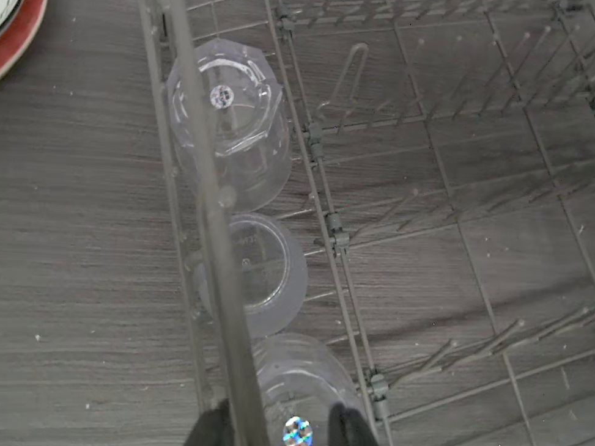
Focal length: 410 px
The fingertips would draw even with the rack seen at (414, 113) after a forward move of 0.34m.
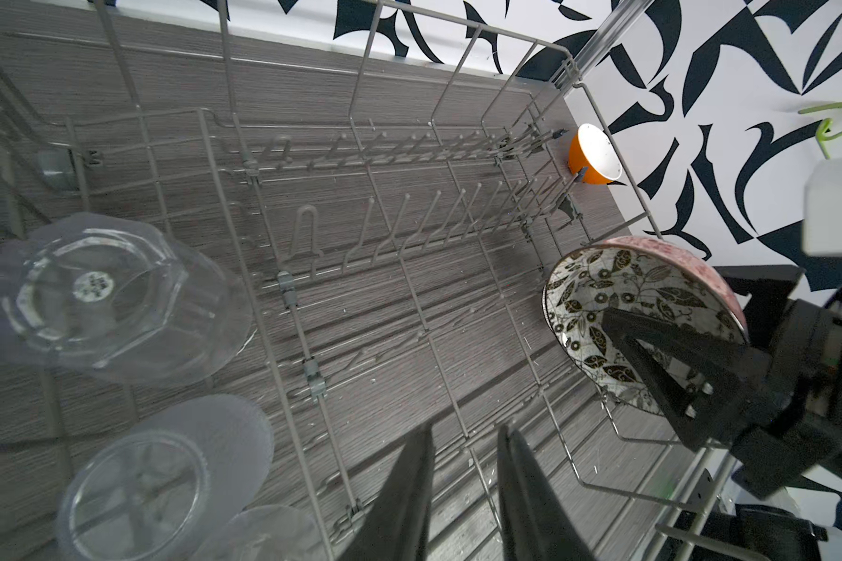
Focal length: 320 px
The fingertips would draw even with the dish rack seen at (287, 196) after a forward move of 0.26m.
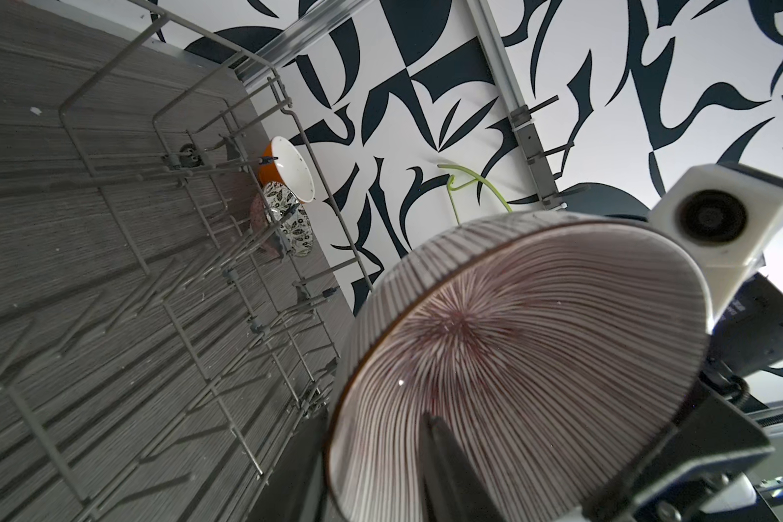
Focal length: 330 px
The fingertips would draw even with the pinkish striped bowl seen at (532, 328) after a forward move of 0.03m.
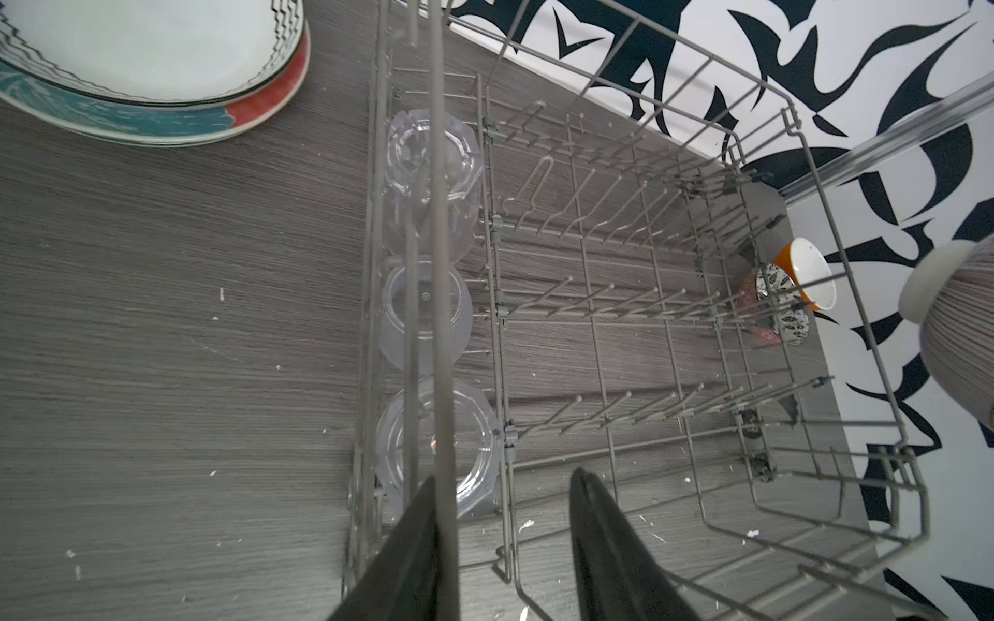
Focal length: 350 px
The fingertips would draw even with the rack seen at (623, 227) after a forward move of 0.40m.
